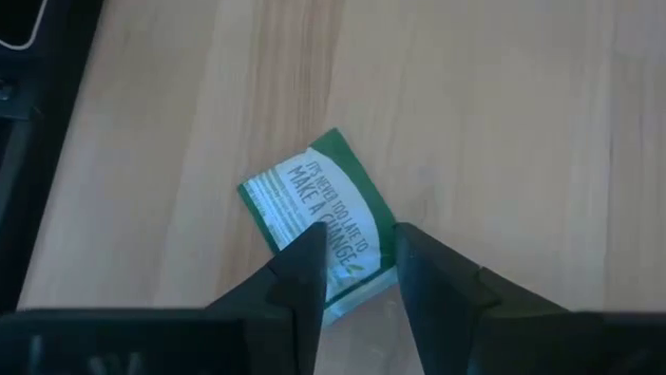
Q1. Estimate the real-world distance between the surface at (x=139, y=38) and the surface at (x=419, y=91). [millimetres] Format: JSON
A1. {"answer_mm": 95}

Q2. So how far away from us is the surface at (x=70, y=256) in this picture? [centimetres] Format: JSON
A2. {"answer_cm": 10.8}

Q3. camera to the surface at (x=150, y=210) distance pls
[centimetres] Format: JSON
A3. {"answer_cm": 10.8}

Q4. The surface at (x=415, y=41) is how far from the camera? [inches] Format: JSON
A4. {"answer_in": 4.3}

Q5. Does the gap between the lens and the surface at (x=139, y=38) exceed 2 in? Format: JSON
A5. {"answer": true}

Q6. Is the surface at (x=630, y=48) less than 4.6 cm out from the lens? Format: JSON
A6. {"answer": false}

